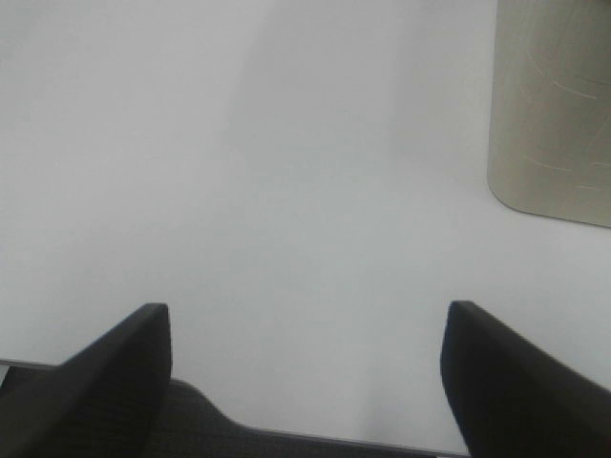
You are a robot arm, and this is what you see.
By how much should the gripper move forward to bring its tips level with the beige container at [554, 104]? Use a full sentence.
Projected onto the approach axis, the distance from the fingertips to the beige container at [554, 104] comes to 19.7cm.
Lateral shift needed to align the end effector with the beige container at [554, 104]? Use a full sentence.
The side offset from the fingertips to the beige container at [554, 104] works out to 15.7cm right.
